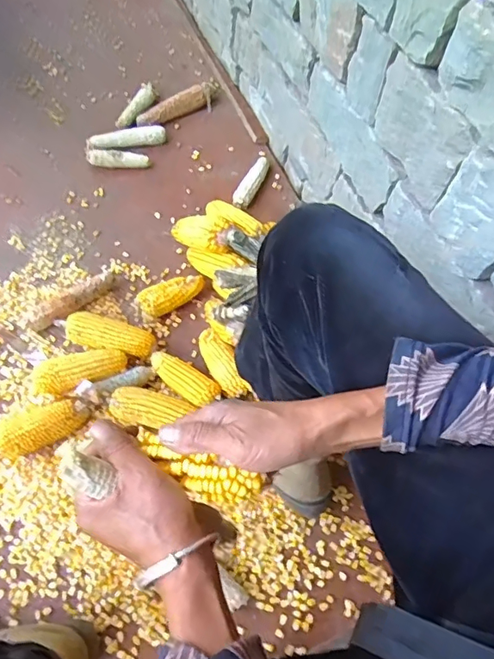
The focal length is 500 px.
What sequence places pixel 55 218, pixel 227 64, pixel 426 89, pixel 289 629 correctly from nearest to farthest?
pixel 426 89 → pixel 289 629 → pixel 55 218 → pixel 227 64

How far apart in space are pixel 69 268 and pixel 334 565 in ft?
2.322

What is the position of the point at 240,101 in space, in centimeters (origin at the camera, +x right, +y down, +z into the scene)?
(-1.6, -55.0, 120.6)

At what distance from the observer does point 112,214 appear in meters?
1.048

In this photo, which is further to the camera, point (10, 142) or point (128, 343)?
point (10, 142)

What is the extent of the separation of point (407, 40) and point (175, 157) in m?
0.626

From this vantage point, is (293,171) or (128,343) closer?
(128,343)

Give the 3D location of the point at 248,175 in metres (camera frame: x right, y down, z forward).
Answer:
(0.003, -0.338, 1.098)

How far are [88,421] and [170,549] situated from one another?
52.1 cm

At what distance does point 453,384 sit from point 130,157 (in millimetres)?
946

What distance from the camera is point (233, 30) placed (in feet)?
3.671

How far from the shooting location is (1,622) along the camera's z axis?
69.2 centimetres

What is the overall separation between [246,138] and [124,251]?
41.4 cm

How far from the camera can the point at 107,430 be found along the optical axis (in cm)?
35.6

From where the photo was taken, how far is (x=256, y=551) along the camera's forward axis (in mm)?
752

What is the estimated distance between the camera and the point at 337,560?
0.756 m

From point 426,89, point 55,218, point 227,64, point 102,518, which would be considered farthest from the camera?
point 227,64

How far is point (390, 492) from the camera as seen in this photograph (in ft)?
1.324

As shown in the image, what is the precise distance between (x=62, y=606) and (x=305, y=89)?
94.6 cm

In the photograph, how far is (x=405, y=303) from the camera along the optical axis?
38.7 cm

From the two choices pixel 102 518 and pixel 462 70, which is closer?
pixel 102 518

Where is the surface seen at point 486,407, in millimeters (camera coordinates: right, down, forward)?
(157, 51, 328)

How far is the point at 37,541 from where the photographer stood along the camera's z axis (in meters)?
0.739
